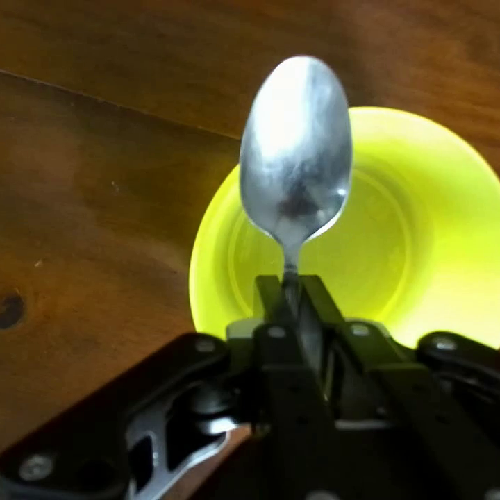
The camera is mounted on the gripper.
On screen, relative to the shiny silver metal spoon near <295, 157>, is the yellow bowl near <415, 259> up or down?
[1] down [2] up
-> 1
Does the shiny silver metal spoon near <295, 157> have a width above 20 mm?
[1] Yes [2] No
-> 1
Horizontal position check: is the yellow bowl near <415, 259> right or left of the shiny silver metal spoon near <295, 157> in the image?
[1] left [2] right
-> 2
